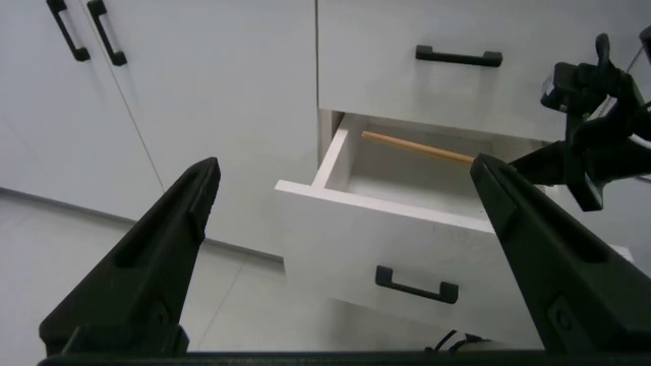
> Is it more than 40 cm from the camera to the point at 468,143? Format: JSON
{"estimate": true}
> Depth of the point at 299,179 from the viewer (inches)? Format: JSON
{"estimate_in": 24.1}
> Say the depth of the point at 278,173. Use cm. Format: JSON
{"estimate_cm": 61.8}
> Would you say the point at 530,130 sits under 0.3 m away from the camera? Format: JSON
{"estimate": false}
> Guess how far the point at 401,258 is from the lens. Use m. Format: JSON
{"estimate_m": 0.399}
